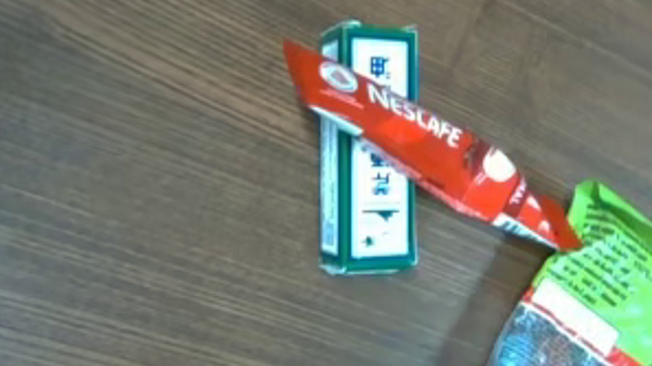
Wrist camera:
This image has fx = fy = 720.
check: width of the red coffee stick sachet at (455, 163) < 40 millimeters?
Yes

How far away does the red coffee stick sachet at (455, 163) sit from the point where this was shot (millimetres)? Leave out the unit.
283

